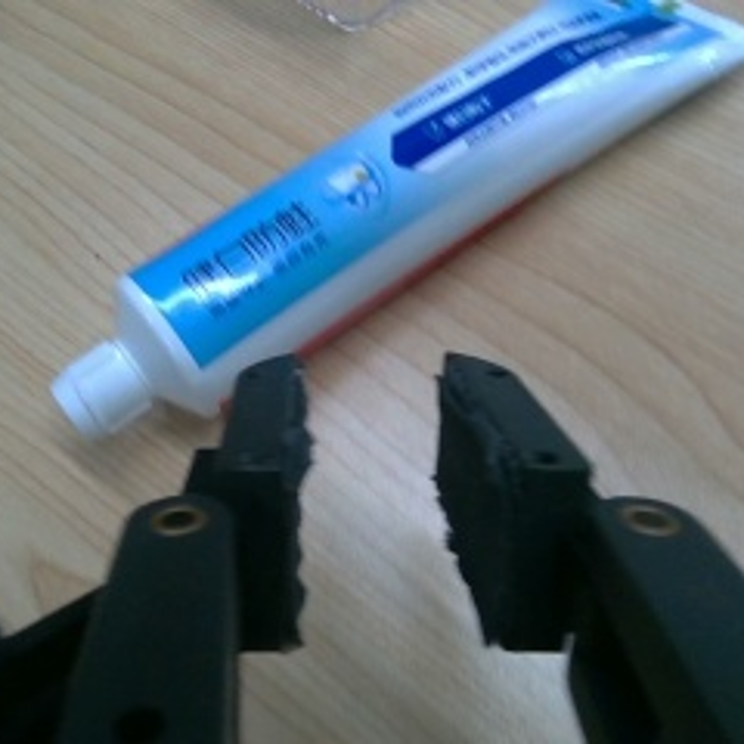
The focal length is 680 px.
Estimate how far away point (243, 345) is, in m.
0.143
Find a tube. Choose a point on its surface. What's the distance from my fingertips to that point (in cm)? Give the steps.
Where the fingertips would meet: pixel (365, 410), depth ≈ 11.2 cm
Tube: pixel (265, 283), depth ≈ 14.4 cm
Ahead = object depth - fingertip depth = 14.4 - 11.2 = 3.2 cm
Right of the fingertips ≈ -1.9 cm
Down from the fingertips ≈ -2.5 cm
Distance = √(ahead² + right² + down²) = √(3.2² + (-1.9)² + (-2.5)²) = 4.5 cm
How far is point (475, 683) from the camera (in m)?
0.132
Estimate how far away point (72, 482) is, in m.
0.164
